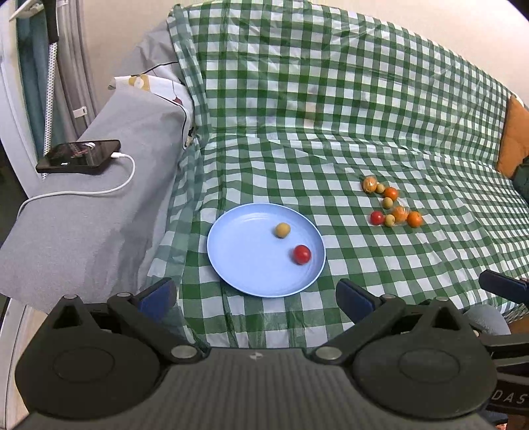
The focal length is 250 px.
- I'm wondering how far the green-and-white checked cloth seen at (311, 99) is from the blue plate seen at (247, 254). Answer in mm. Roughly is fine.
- Approx. 537 millimetres
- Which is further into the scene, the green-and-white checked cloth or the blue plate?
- The green-and-white checked cloth
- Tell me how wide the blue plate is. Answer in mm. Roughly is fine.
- Approx. 198 millimetres
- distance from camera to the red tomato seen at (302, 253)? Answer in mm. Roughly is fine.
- Approx. 404 millimetres
